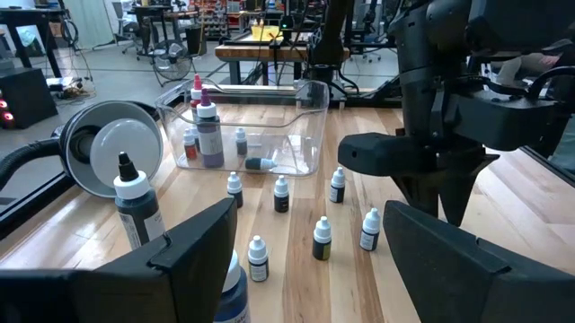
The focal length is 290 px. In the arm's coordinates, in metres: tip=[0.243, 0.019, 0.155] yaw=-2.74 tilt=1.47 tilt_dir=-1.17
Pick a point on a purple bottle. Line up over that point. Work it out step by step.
Purple bottle: pixel (208, 129)
Spot straight below the gripper: below the picture
Error right in the picture ≈ -0.131 m
Error up in the picture ≈ 0.320 m
Picture right, in the arm's axes = (cos(yaw), sin(yaw)) = (cos(-2.74), sin(-2.74)) = (-0.920, -0.391)
Picture up, in the arm's axes = (-sin(yaw), cos(yaw)) = (0.391, -0.920)
Move = error right * picture right + error up * picture up = -0.131 * (-0.920, -0.391) + 0.320 * (0.391, -0.920) = (0.246, -0.243) m
Target = tip + move = (0.243, 0.019) + (0.246, -0.243) = (0.489, -0.224) m
Length of the move = sqrt(0.246^2 + (-0.243)^2) = 0.346 m
Lined up already (within 0.02 m)? 0.346 >= 0.02, so no
